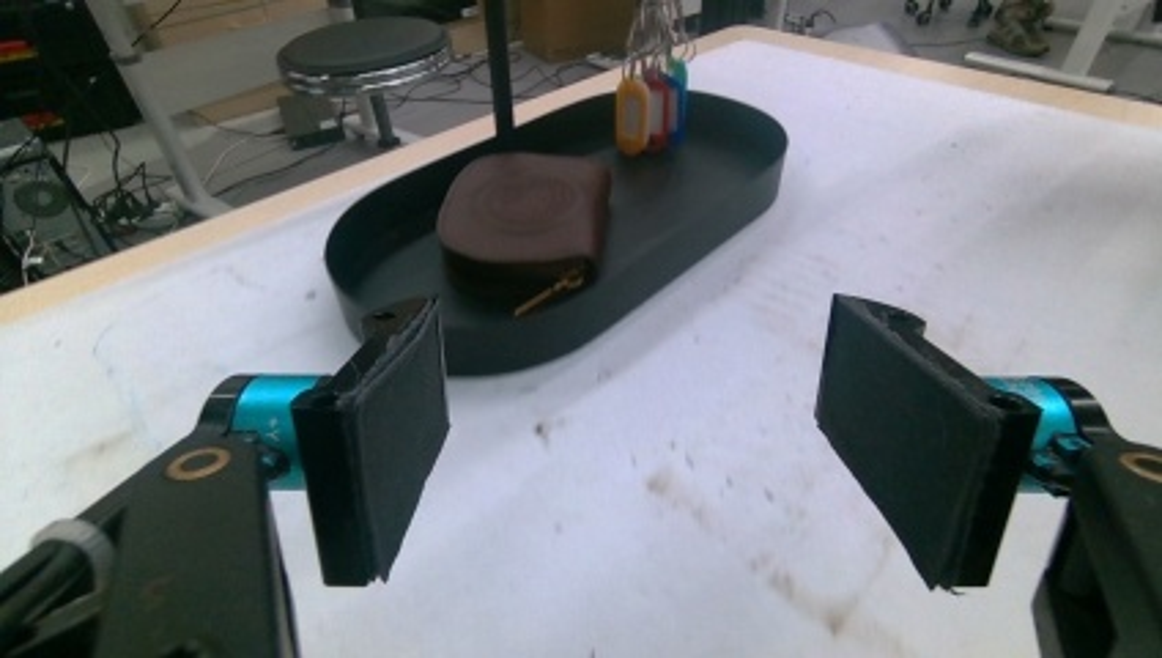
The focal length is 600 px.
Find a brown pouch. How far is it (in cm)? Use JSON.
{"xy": [522, 220], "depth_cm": 30.1}
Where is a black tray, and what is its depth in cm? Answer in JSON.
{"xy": [694, 190], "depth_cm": 37.5}
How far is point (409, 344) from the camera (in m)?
0.090
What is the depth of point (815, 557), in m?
0.193
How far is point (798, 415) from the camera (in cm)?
23.7
